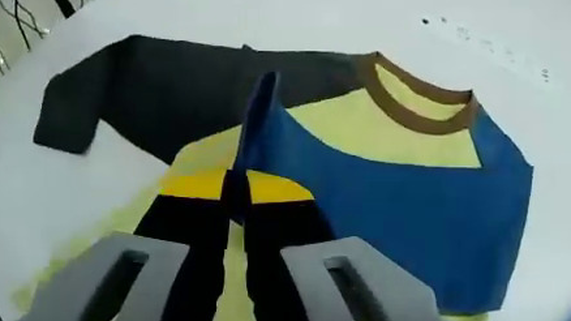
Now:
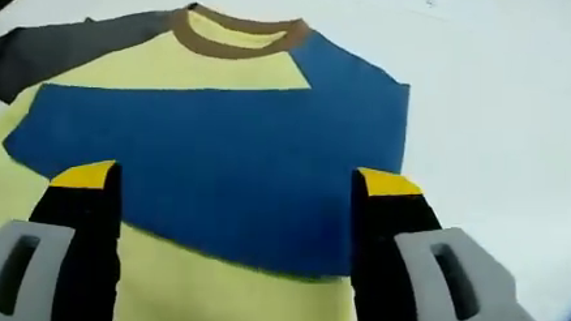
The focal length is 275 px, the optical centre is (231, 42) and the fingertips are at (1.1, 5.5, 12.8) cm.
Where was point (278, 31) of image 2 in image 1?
[458, 103]
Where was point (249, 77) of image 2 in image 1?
[438, 153]
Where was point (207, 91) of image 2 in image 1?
[409, 167]
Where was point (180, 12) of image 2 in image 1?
[365, 62]
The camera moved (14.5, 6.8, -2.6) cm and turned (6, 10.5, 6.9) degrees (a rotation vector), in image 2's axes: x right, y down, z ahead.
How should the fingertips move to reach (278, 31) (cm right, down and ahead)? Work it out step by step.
Match in image 1: (458, 103)
Lens distortion: too large to triangulate
Estimated depth ≈ 25.9 cm
Right of the camera = (x - centre x) * depth / focal length = (278 - 231) * 25.9 / 275 = 4.4 cm
Down from the camera = (y - centre y) * depth / focal length = (31 - 42) * 25.9 / 275 = -1.0 cm
From the fingertips = (right, down, depth) - fingertips = (4.4, -1.0, 25.9) - (1.1, 5.5, 12.8) = (3.3, -6.5, 13.1) cm
Would the fingertips close on that exact spot? no
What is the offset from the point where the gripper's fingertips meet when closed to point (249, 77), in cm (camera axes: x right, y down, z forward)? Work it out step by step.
Match in image 1: (438, 153)
Lens distortion: too large to triangulate
Estimated depth ≈ 21.8 cm
Right of the camera = (x - centre x) * depth / focal length = (249 - 231) * 21.8 / 275 = 1.4 cm
Down from the camera = (y - centre y) * depth / focal length = (77 - 42) * 21.8 / 275 = 2.8 cm
From the fingertips = (right, down, depth) - fingertips = (1.4, 2.8, 21.8) - (1.1, 5.5, 12.8) = (0.3, -2.7, 9.0) cm
Would the fingertips close on that exact spot? no
